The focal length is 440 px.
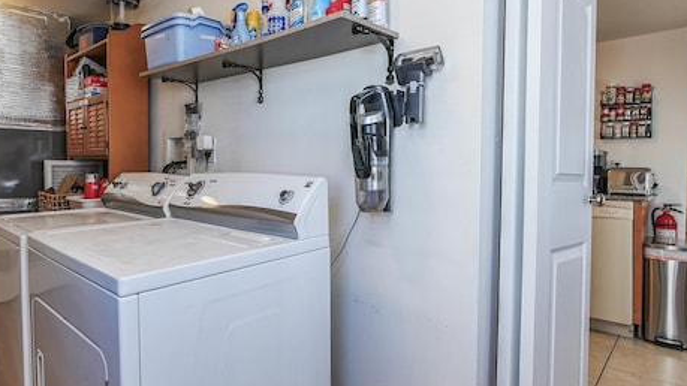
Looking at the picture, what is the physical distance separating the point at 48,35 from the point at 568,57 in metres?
3.19

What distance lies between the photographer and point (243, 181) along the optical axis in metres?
1.57

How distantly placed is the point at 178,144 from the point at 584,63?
79.2 inches

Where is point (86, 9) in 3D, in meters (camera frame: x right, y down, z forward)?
(-1.83, -1.30, 2.94)

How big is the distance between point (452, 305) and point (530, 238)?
1.01 ft

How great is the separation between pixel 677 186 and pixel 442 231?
3295 millimetres

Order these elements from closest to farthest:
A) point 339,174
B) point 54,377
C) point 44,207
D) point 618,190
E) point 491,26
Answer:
point 54,377 → point 491,26 → point 339,174 → point 44,207 → point 618,190

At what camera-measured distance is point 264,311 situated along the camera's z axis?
1.19 meters

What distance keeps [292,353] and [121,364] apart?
0.53 meters

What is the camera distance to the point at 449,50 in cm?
142

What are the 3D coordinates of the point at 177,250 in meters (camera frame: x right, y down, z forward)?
(-0.45, 0.16, 1.15)

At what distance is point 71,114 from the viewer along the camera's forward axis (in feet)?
9.19

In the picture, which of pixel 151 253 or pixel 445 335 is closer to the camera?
pixel 151 253

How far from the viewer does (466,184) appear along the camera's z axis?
1.40m

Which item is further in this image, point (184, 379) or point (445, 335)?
point (445, 335)

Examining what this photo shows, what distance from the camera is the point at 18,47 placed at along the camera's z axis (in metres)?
2.74

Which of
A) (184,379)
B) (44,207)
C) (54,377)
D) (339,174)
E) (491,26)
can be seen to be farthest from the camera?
(44,207)

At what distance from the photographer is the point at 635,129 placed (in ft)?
12.9

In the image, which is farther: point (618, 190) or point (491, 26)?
point (618, 190)

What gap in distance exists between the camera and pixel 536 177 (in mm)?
1340

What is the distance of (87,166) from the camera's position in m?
3.03

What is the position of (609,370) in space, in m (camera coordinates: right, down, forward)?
(1.48, 1.00, 2.70)

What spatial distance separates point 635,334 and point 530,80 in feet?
8.91
